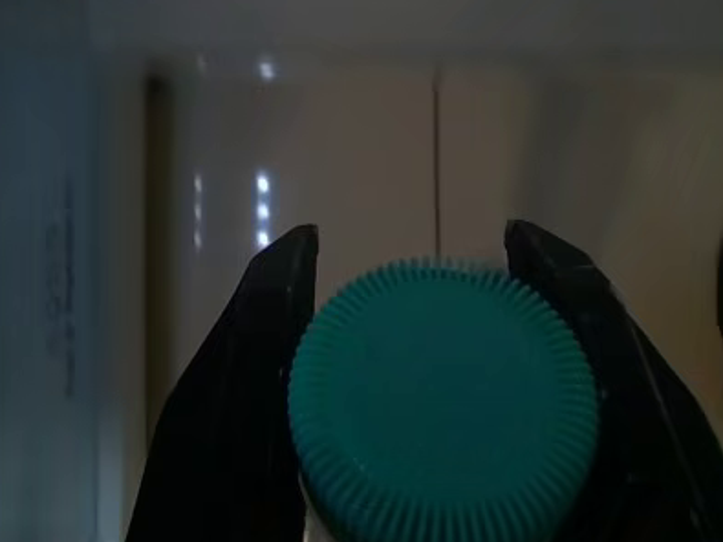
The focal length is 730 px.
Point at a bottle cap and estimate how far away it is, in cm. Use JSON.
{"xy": [442, 423], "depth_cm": 6.6}
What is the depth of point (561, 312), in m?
0.082
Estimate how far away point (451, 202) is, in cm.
59.4
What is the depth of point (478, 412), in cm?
6.7
